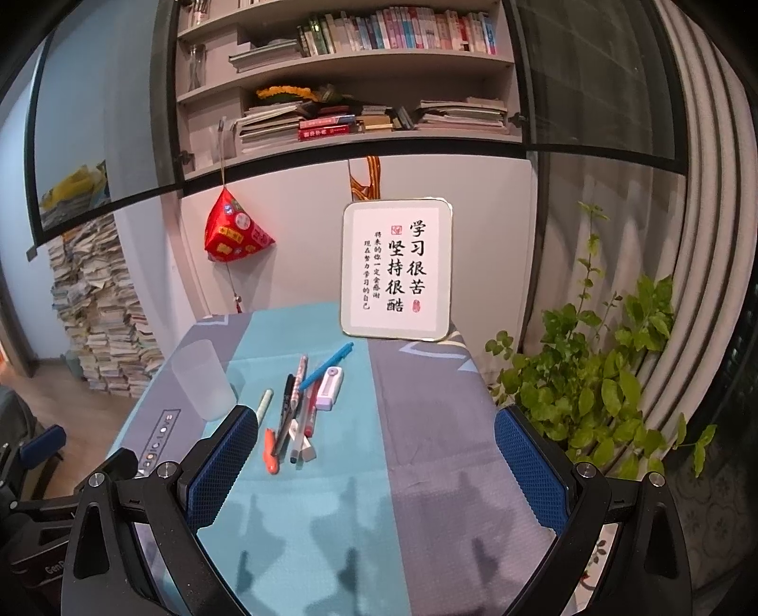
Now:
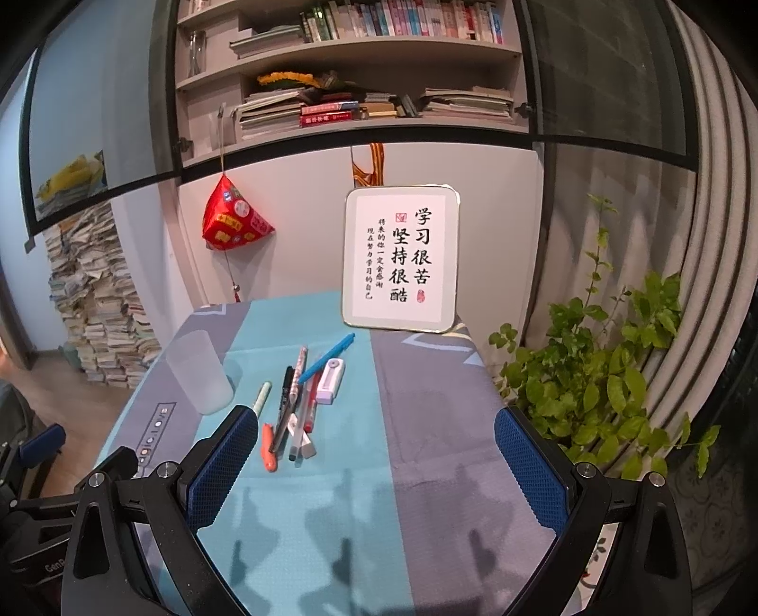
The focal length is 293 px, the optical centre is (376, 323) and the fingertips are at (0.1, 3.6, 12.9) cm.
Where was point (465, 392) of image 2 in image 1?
[461, 397]
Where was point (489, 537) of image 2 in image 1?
[492, 544]
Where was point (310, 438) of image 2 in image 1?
[310, 442]
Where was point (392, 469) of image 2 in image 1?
[388, 472]
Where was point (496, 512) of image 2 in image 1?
[498, 519]
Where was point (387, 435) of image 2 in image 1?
[384, 439]
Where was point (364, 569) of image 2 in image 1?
[368, 575]
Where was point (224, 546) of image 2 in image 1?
[230, 552]
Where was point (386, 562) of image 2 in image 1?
[387, 563]
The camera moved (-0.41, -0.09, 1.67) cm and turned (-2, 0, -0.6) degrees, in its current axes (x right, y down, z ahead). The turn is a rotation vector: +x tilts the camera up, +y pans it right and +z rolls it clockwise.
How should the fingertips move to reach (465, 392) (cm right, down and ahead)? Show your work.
Same point in image 1: (461, 397)
Lens distortion: small
With the camera's turn undone = (461, 397) rotated by (2, 0, 0.6) degrees = (460, 387)
Shift in x = 460 - 465 = -5 px, too small to triangulate
Depth by eye: about 35.6 cm
Right of the camera: about 11.4 cm
Down from the camera: about 8.7 cm
Offset = (right, down, depth) - fingertips = (11.4, 8.7, 35.6) - (0.1, 3.6, 12.9) = (11.3, 5.1, 22.7) cm
Between the fingers? no
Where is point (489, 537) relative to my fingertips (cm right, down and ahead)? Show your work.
Same point in image 1: (492, 544)
Lens distortion: too large to triangulate
Depth by eye: about 19.7 cm
Right of the camera: about 10.2 cm
Down from the camera: about 19.2 cm
Offset = (right, down, depth) - fingertips = (10.2, 19.2, 19.7) - (0.1, 3.6, 12.9) = (10.1, 15.6, 6.8) cm
Between the fingers? no
